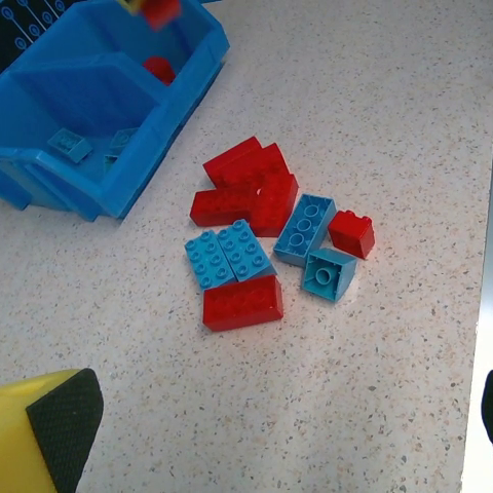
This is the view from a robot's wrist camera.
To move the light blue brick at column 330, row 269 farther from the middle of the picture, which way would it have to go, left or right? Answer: right
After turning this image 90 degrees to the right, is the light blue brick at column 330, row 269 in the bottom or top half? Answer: bottom
